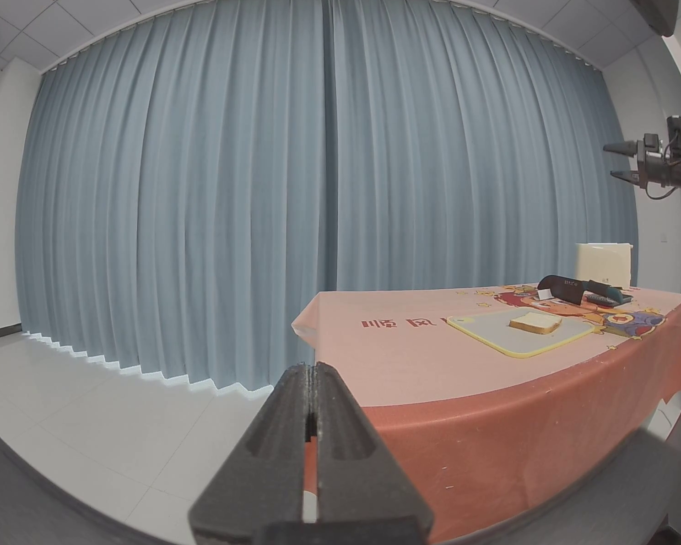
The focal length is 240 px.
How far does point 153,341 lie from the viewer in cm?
124.5

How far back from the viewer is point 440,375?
0.877 feet

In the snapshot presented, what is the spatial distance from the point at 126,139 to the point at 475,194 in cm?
225.4

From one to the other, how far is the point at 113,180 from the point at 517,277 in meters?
2.712

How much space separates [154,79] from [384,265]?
76.88 inches

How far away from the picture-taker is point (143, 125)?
1.022 m

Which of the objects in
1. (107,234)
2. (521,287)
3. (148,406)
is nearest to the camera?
(521,287)

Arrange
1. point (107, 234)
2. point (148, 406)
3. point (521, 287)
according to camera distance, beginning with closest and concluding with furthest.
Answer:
1. point (521, 287)
2. point (148, 406)
3. point (107, 234)

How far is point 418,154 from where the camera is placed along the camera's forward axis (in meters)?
1.221

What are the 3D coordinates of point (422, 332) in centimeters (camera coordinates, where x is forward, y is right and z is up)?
(41.0, 14.4, -10.6)

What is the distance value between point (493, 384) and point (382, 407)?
13.1cm

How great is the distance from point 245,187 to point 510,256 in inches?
64.32

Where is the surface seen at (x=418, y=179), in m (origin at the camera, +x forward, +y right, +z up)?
(1.238, 0.441, 0.503)

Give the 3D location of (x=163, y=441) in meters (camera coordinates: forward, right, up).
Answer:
(0.800, -0.786, -0.831)

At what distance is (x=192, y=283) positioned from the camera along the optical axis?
1209 millimetres

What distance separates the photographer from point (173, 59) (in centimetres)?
98.6

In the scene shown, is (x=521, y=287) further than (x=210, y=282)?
No

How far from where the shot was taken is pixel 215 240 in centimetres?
117.6

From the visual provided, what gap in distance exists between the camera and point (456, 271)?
131.6 cm

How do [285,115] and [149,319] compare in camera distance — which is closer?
[285,115]

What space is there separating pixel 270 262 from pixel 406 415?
3.699 ft

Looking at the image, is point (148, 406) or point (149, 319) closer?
point (148, 406)

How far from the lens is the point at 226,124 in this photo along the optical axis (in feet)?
3.570
